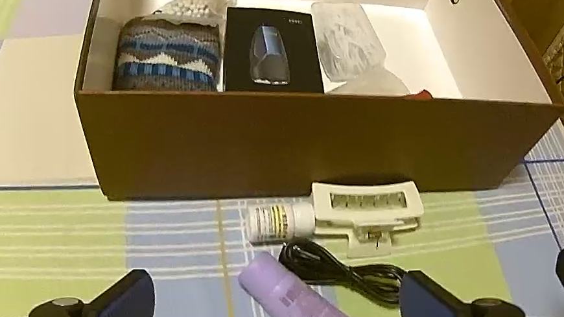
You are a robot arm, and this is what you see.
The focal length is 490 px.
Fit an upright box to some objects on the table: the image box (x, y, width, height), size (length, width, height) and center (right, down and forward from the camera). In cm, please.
- black coiled cable: [279, 241, 127, 66]; [8.9, 2.3, 2.8]; [4.2, 8.1, 33.3] cm

